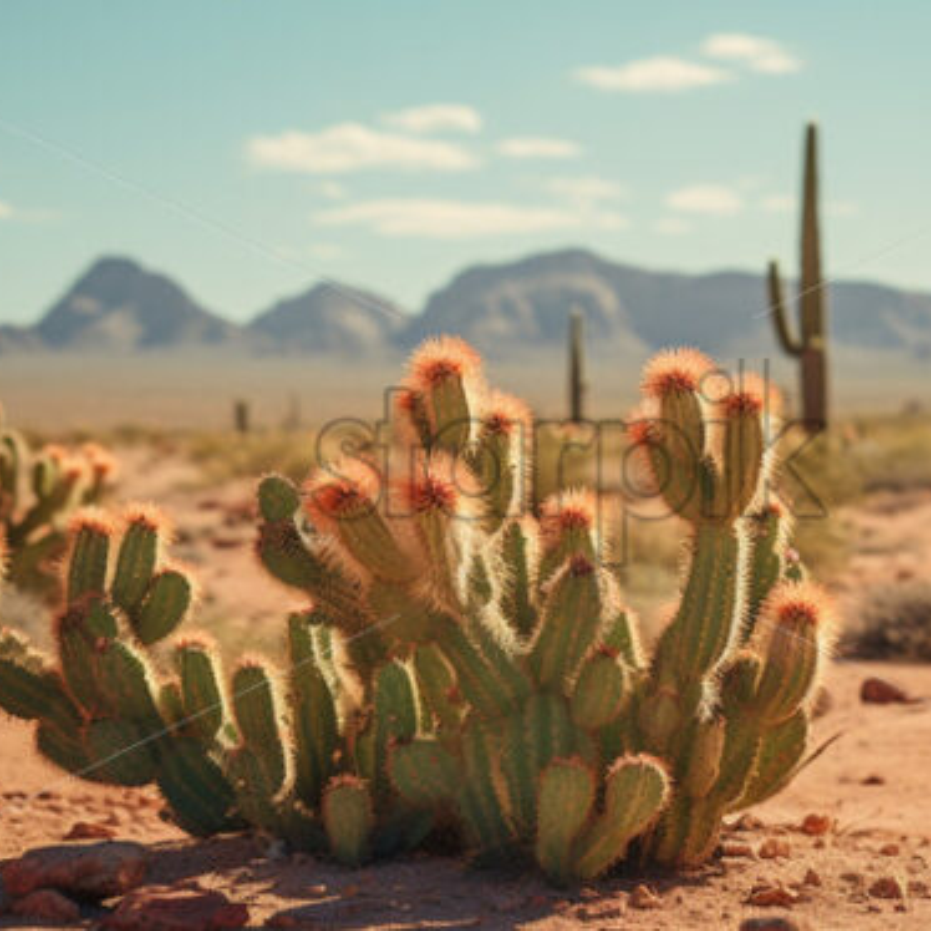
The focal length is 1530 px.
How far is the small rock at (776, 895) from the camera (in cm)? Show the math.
Endpoints: (745, 898), (800, 898)
True size ≈ 17.5 cm
Apparent size = 800 - 745 = 55 px
Distance = focal length * true size / apparent size = 1530 * 17.5 / 55 = 486.8 cm
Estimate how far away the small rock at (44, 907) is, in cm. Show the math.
Endpoints: (7, 905), (80, 907)
True size ≈ 21.9 cm
Apparent size = sqrt((80 - 7)^2 + (907 - 905)^2) = 73 px
Distance = focal length * true size / apparent size = 1530 * 21.9 / 73 = 459.0 cm
